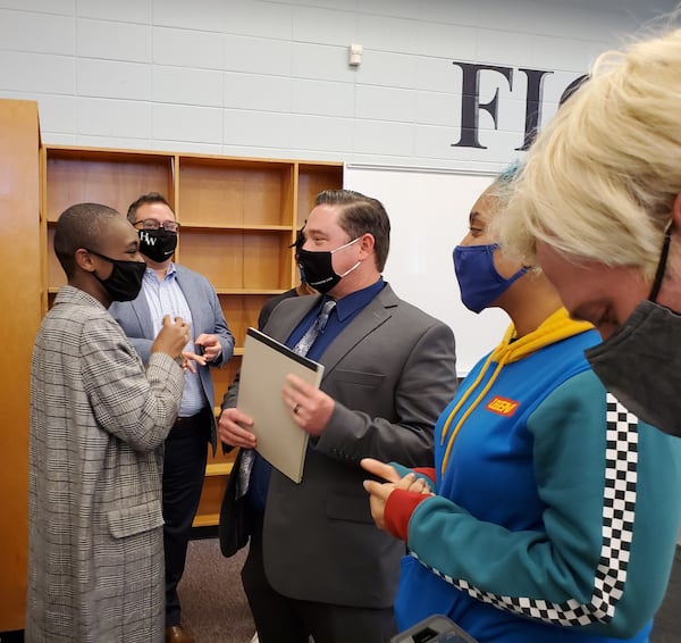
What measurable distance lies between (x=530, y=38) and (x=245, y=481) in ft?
12.8

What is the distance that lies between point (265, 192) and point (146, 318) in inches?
63.9

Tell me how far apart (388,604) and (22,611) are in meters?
1.85

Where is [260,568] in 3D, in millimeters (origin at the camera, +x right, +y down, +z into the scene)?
(-259, 800, 1897)

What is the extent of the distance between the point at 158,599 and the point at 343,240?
4.24 ft

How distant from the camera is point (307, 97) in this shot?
3.98 metres

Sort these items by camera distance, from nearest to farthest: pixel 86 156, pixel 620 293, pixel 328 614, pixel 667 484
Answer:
pixel 620 293, pixel 667 484, pixel 328 614, pixel 86 156

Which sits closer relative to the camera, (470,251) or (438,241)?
(470,251)

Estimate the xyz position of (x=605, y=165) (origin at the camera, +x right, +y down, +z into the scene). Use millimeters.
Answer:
(238, -140, 525)

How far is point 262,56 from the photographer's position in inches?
152

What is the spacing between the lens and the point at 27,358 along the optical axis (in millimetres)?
2510

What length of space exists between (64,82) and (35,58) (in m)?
0.19

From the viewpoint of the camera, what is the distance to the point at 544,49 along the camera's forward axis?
4332 millimetres

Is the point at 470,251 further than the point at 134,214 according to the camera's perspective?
No

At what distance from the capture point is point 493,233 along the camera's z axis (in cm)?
99

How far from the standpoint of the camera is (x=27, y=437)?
2.52 m

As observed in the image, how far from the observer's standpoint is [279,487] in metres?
1.69

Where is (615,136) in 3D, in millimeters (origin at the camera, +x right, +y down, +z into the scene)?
(244, -164, 520)

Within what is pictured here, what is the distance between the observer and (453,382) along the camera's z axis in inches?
65.7

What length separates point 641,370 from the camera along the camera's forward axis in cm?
55

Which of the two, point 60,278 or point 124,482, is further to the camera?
point 60,278

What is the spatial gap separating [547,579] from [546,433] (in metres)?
0.20

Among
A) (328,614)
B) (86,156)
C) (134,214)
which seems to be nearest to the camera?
(328,614)
